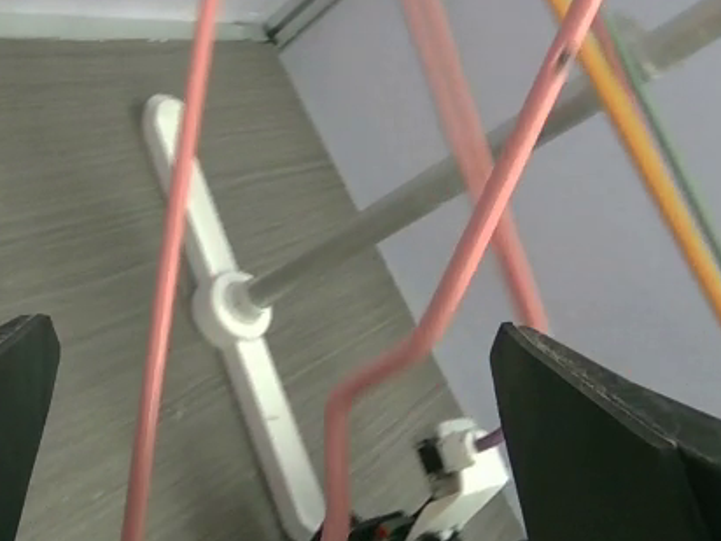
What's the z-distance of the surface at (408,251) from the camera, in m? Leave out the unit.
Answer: 0.815
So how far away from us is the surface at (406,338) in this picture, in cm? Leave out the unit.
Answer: 76.2
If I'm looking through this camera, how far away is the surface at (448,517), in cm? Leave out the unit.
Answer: 45.5
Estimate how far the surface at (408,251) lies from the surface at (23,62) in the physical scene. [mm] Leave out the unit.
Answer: 430
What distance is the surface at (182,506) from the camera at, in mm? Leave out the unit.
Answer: 494
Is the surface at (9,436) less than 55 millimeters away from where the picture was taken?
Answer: No
